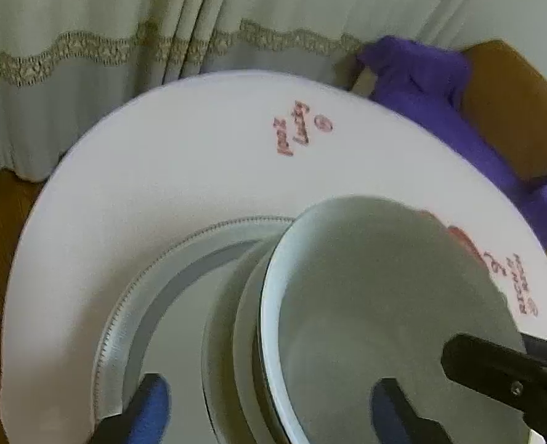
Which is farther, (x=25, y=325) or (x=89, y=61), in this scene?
(x=89, y=61)

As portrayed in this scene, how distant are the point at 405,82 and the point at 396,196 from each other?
1.043m

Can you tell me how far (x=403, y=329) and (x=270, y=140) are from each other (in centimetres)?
23.4

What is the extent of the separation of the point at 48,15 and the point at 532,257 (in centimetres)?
96.3

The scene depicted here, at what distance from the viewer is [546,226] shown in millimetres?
938

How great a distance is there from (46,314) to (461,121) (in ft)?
4.969

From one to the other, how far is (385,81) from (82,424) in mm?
1293

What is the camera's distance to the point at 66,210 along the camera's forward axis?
0.776 feet

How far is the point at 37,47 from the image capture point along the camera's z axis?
2.237ft

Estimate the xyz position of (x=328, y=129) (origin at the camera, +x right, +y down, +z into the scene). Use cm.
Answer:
(5.8, -9.9, 41.0)

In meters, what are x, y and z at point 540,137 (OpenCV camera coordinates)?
(1.015, -0.362, 1.233)

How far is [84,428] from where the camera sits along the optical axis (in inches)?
6.63

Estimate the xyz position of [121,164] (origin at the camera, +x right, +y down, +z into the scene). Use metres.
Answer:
(-0.112, -0.045, 0.277)

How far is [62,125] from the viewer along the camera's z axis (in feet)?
2.936

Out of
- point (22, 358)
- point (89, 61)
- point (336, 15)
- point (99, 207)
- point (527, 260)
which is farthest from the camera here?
point (336, 15)

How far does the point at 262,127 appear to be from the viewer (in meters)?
0.367

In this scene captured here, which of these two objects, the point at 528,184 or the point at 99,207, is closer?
the point at 99,207

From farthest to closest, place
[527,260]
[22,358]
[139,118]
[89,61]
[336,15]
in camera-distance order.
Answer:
[336,15]
[89,61]
[527,260]
[139,118]
[22,358]

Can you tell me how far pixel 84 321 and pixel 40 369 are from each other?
3.9cm

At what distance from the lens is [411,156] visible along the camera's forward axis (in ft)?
1.478

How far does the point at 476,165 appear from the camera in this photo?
118.7 cm

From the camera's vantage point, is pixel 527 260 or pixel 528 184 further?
pixel 528 184

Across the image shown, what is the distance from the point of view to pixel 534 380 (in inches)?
4.07
